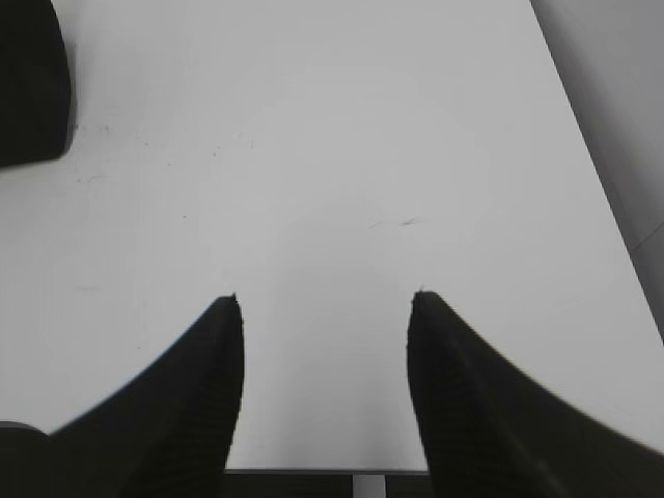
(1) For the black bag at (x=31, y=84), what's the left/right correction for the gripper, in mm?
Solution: left: 213
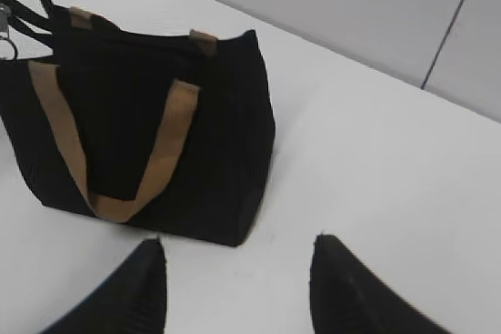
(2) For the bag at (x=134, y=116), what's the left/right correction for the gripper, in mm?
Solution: left: 92
